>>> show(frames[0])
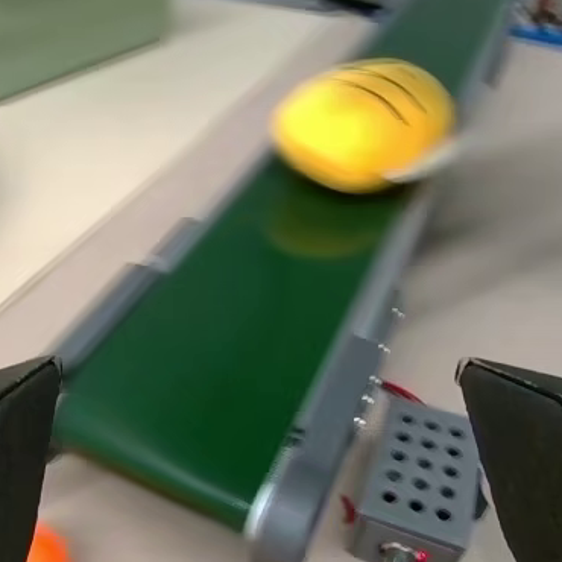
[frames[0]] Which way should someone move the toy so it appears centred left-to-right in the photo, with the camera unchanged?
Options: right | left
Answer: left
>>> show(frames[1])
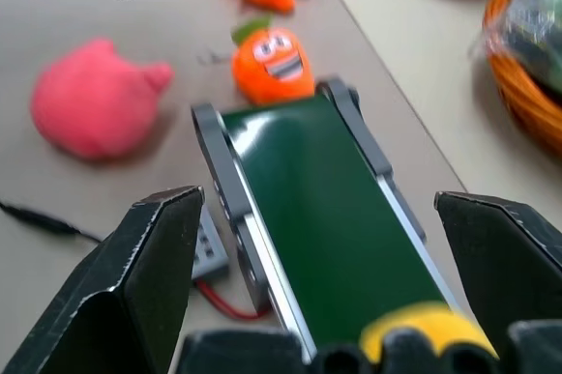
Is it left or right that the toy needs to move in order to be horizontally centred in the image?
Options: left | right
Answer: right
